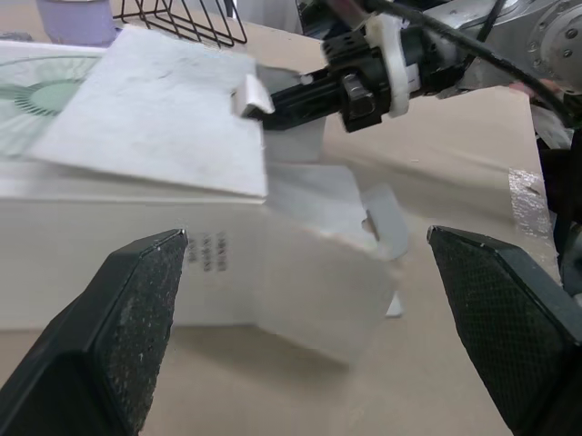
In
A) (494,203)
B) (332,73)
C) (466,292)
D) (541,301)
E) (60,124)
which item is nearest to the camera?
(541,301)

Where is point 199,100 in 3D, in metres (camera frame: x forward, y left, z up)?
(0.183, 0.047, 0.059)

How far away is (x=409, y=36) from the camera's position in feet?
0.749

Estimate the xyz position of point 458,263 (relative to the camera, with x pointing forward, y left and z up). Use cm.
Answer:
(8.7, -4.1, -1.2)

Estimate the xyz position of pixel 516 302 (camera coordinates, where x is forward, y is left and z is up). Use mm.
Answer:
(66, -42, -16)

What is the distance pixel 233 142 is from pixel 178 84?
58mm

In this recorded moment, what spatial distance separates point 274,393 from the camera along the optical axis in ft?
0.505

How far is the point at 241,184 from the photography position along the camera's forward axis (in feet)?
0.456

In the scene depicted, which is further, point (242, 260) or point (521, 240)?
point (521, 240)

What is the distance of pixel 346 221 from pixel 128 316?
0.637 feet

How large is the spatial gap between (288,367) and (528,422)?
4.49 inches

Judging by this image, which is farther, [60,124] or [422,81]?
[422,81]

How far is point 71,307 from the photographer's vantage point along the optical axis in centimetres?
6.3

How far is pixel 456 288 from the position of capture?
8.9 centimetres

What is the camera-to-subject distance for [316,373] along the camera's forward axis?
0.163 m

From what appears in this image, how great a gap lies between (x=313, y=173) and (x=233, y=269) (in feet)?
0.474

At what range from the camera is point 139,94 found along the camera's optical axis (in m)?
0.172

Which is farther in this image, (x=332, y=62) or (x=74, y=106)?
(x=332, y=62)

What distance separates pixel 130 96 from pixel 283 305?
0.401ft

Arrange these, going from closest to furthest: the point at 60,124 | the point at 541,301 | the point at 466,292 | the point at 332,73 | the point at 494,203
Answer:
the point at 541,301
the point at 466,292
the point at 60,124
the point at 332,73
the point at 494,203

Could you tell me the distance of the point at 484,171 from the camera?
0.334m

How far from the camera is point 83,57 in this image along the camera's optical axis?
21.2cm

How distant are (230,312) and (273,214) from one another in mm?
61
